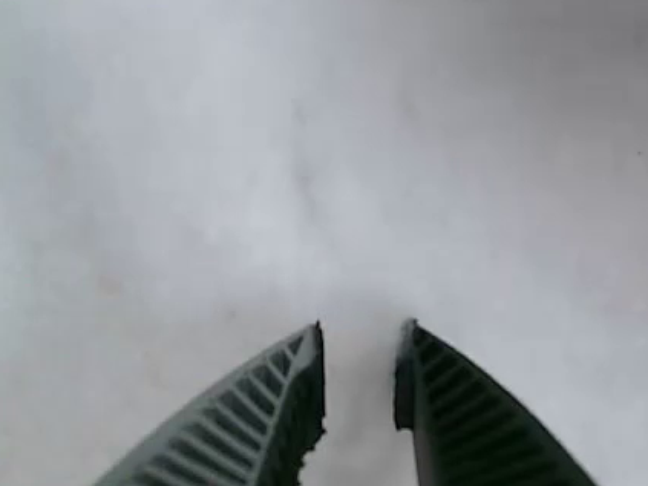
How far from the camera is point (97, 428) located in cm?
15.5

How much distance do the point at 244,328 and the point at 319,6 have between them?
0.219ft

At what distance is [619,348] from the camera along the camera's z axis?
0.399 feet

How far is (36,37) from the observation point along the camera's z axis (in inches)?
6.19

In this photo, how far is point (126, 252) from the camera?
0.15 metres

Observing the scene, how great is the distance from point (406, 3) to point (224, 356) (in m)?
0.08

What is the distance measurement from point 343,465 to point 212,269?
0.05 m

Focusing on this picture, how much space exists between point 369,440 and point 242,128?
0.222 feet

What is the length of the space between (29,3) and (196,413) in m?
0.10

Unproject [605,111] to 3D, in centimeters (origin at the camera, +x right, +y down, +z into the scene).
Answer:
(5.0, -2.4, 12.1)

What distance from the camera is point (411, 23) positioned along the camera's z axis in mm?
132

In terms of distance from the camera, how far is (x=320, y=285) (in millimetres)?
138

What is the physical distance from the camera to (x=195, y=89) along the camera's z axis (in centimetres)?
14.6

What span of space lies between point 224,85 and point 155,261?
0.131ft

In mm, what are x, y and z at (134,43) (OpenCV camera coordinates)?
(-40, -43, 150)

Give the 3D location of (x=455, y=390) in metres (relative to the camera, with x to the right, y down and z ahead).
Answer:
(0.021, 0.023, 0.109)

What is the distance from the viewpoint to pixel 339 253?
137mm

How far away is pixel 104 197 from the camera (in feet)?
0.50
